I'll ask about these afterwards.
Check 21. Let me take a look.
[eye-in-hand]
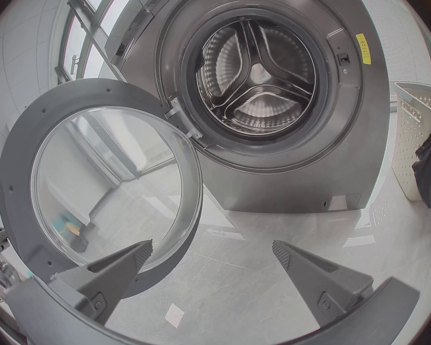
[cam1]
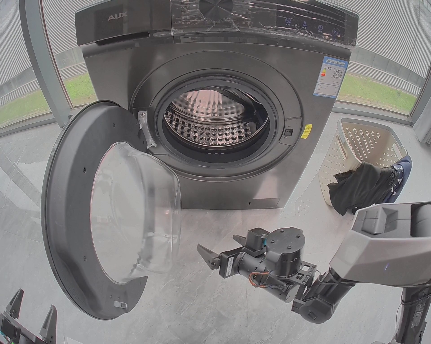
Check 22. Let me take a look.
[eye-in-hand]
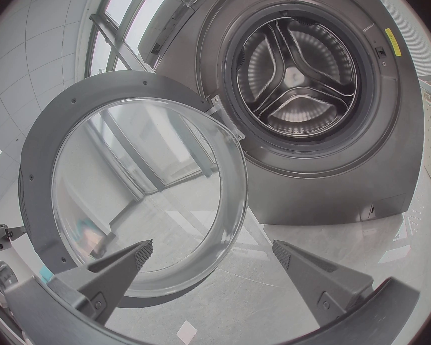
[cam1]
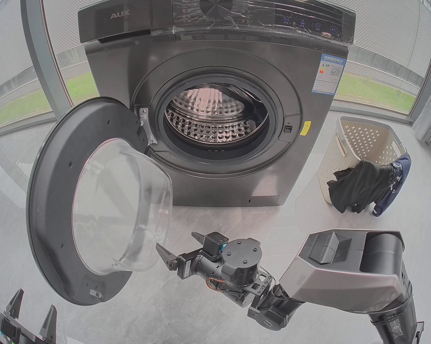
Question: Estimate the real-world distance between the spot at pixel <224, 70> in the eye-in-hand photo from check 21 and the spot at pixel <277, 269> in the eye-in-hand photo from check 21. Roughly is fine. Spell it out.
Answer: Seventy-six centimetres

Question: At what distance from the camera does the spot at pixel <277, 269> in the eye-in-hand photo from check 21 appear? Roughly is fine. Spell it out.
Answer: Thirty-four centimetres

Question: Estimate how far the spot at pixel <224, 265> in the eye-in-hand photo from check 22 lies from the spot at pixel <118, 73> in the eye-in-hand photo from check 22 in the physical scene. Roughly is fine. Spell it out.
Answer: Sixty-eight centimetres

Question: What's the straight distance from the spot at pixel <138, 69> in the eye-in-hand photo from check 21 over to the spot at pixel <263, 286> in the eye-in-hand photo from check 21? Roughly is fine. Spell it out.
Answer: Seventy-four centimetres

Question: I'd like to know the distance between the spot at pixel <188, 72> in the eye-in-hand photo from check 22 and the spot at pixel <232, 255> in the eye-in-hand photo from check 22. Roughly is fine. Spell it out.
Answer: Sixty-six centimetres

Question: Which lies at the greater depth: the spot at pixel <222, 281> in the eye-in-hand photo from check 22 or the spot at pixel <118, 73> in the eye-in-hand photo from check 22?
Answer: The spot at pixel <222, 281> in the eye-in-hand photo from check 22

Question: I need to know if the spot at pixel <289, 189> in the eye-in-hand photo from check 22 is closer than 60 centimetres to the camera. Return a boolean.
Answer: True

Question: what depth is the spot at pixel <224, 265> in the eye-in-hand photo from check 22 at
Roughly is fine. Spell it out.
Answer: Forty-eight centimetres

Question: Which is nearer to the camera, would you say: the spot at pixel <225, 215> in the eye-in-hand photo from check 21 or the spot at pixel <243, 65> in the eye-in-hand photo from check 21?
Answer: The spot at pixel <243, 65> in the eye-in-hand photo from check 21

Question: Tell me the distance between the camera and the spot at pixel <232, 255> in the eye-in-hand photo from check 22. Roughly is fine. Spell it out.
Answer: Fifty centimetres

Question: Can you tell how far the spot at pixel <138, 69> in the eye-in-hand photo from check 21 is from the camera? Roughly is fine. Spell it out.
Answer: Twenty-six centimetres

